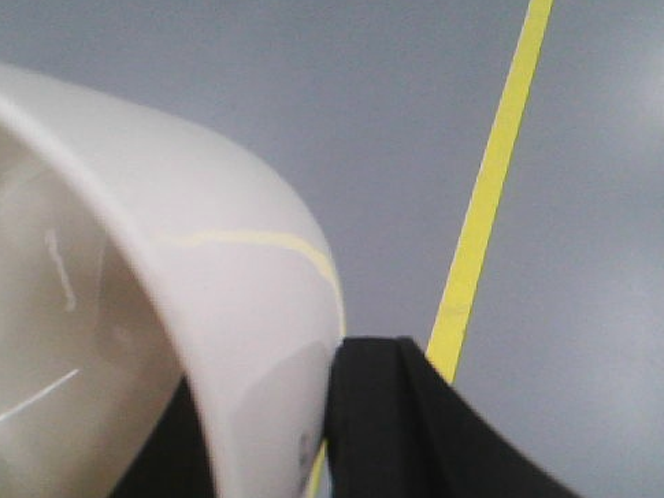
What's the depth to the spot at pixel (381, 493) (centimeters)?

8.9 centimeters.

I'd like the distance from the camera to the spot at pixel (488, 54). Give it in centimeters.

162.4 centimeters.

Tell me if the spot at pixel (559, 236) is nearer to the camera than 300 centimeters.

Yes.

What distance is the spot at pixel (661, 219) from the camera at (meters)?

1.315 meters.

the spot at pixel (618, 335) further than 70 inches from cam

No.

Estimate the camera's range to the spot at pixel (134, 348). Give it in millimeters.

166 millimeters.

